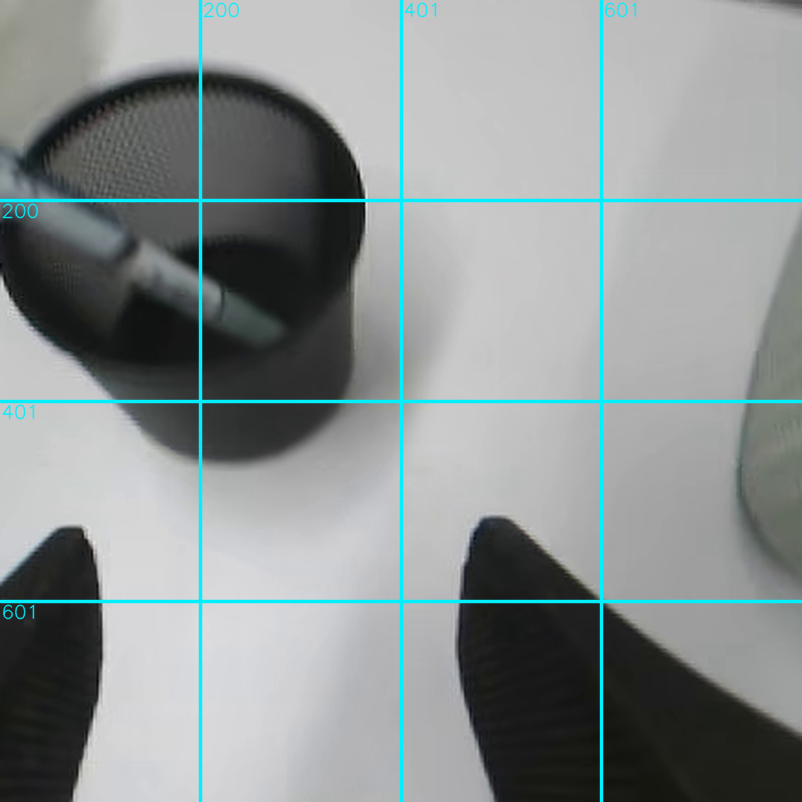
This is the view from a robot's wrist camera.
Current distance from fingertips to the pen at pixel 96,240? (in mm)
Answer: ~129mm
